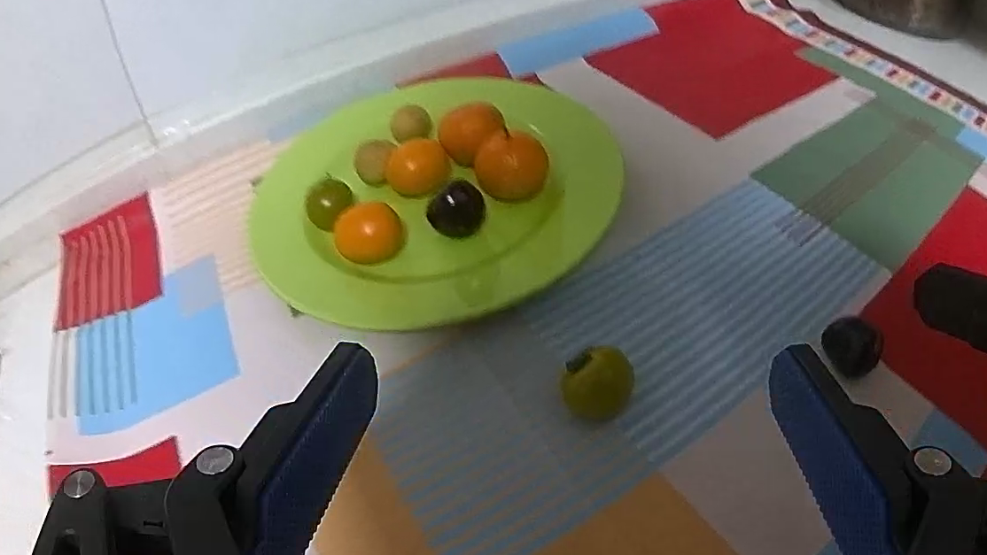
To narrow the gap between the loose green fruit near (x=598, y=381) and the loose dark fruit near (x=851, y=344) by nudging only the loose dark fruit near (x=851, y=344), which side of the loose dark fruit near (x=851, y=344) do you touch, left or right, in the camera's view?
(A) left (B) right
B
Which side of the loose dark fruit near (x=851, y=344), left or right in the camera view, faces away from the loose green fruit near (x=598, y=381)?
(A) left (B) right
B
